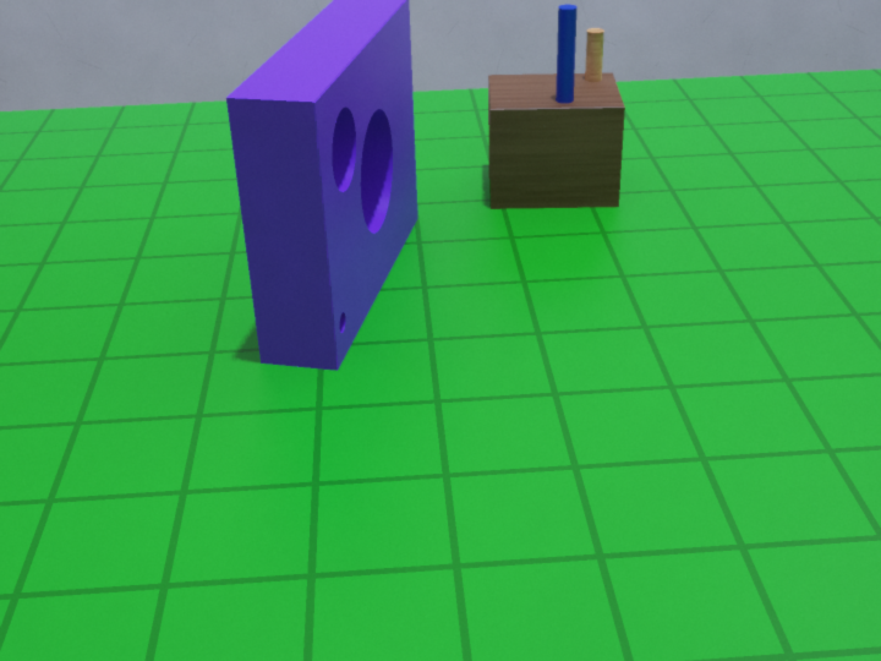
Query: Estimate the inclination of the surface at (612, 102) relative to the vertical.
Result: 88°
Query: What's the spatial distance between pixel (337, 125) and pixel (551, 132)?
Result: 142mm
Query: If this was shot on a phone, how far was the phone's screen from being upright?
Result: 31°
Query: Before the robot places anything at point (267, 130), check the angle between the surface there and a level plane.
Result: 90°
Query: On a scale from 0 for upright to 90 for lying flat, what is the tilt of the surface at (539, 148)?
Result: 0°
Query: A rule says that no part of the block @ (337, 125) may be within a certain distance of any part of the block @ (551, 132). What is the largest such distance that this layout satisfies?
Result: 37mm
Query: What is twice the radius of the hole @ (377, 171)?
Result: 51mm
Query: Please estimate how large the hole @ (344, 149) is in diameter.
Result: 31mm
